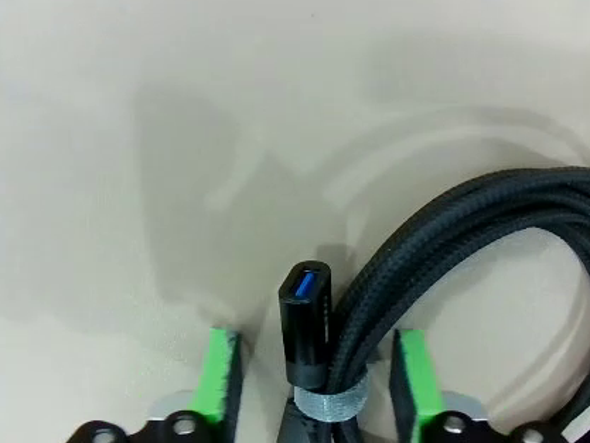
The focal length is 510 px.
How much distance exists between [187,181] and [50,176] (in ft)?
0.127

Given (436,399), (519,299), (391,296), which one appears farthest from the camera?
(519,299)

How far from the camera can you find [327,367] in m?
0.134

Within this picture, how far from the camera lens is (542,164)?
0.138m

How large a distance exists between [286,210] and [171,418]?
0.062 metres

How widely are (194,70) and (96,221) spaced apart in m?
0.049

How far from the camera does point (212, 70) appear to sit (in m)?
0.122

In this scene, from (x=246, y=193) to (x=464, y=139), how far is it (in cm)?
6.1

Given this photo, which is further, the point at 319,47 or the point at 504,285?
the point at 504,285

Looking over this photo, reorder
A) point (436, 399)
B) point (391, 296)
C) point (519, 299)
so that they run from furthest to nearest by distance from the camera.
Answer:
point (519, 299) → point (391, 296) → point (436, 399)

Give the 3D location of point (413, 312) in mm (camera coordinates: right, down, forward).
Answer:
(37, 28, 153)

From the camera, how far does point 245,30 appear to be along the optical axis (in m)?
0.119

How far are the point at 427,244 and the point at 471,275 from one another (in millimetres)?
30

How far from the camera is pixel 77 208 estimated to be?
132 mm

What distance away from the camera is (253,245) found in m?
0.141

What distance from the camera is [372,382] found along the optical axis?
0.530 ft

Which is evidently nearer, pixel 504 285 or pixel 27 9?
pixel 27 9

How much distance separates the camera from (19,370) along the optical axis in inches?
5.95

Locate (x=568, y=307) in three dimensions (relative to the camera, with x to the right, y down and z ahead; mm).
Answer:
(95, 30, 159)

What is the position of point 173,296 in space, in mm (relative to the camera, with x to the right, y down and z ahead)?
(-35, 22, 144)

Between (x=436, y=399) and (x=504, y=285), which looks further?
(x=504, y=285)

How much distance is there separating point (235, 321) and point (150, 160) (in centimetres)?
5.4

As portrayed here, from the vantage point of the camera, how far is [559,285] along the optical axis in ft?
0.508
